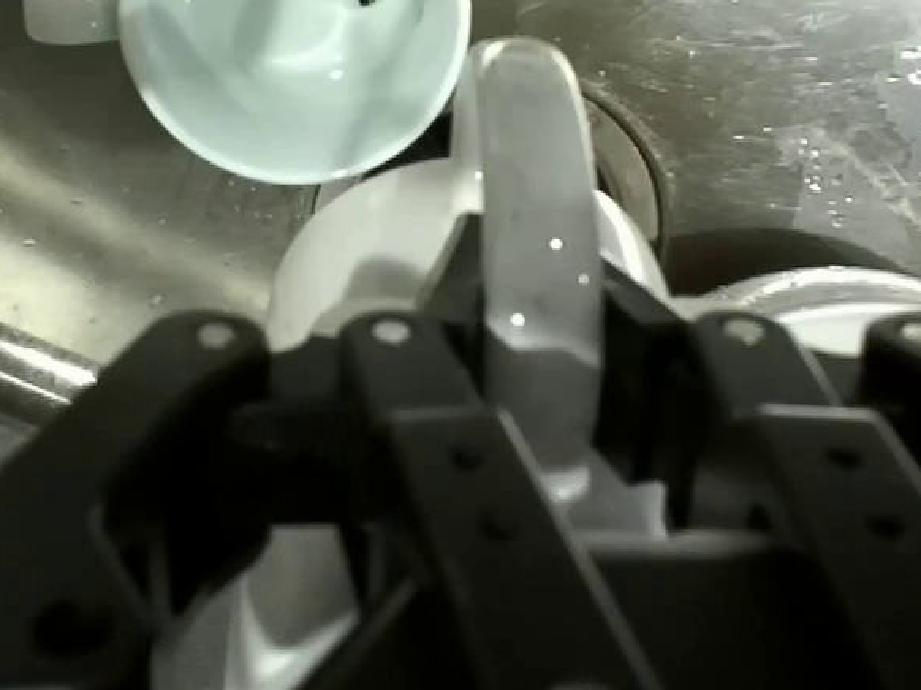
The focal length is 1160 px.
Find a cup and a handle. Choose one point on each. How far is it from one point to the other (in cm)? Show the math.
Cup: at (293, 81), depth ≈ 34.3 cm
Handle: at (68, 2), depth ≈ 30.0 cm
Gap in the image plane ≈ 6.0 cm
Depth gap = 34.3 - 30.0 = 4.3 cm
Total distance = √(gap in the image plane² + depth gap²) = √(6.0² + 4.3²) = 7.4 cm
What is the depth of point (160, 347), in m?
0.122
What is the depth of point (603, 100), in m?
0.365
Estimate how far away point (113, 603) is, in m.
0.086
